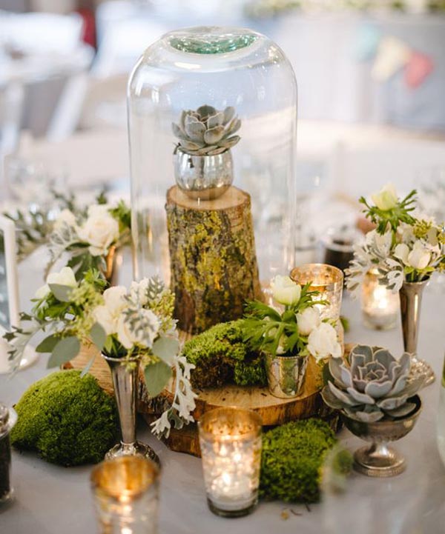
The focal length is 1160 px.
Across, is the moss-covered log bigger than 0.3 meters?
No.
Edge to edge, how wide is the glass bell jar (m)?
0.22 meters.
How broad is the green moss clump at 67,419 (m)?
0.11 meters.
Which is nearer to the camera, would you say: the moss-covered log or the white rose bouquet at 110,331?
The white rose bouquet.
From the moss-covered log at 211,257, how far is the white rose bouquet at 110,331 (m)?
0.31 meters.
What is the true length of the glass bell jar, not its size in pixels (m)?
0.40 meters.
